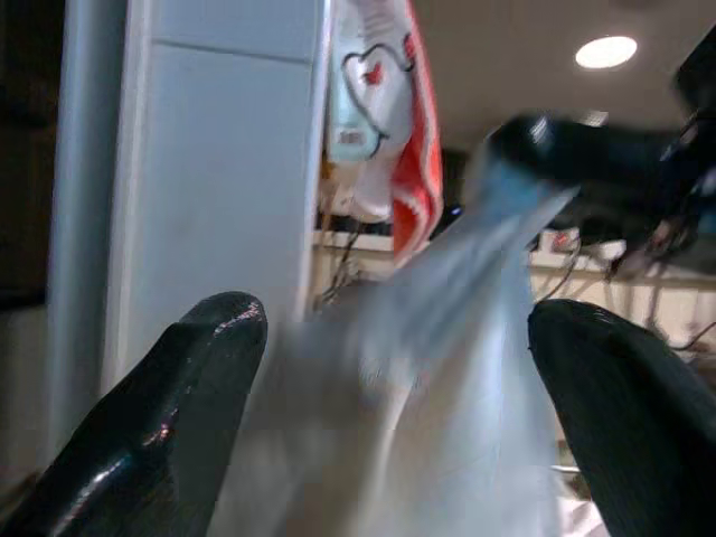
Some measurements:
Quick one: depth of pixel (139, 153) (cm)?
That's 36.9 centimeters.
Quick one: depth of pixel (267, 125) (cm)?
That's 39.0 centimeters.
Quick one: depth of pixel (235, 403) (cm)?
That's 8.3 centimeters.
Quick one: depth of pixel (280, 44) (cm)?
That's 38.0 centimeters.
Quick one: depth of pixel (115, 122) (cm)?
That's 36.4 centimeters.
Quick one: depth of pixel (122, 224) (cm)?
That's 36.5 centimeters.
